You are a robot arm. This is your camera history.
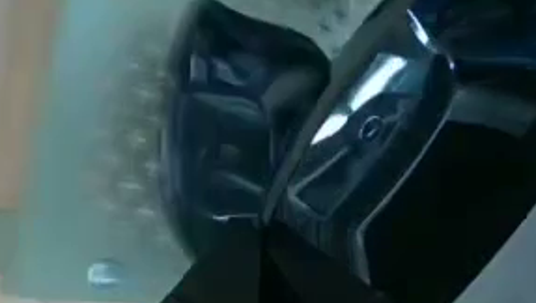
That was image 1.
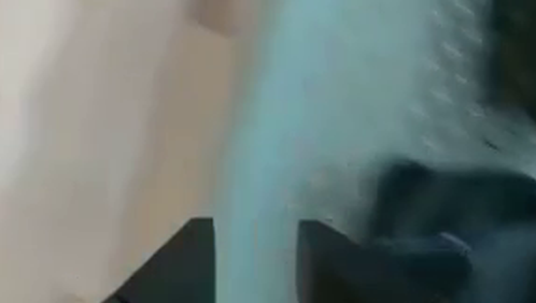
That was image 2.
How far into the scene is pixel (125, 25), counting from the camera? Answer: 30.4 cm
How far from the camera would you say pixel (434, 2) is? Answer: 19.0 cm
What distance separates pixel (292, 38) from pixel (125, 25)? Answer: 16.3 cm
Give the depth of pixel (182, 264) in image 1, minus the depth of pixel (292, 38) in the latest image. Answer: 4.9 cm
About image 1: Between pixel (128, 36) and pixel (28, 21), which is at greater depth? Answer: Pixel (28, 21)
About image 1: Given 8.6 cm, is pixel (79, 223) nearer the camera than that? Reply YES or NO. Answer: NO
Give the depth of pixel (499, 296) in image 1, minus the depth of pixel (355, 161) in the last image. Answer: 217.1 cm
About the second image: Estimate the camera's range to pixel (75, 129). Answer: 28.8 cm
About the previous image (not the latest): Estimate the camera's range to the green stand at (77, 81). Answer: 18.7 cm
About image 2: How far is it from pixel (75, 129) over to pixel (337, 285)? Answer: 23.0 cm
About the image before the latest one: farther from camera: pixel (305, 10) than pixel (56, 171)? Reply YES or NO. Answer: YES
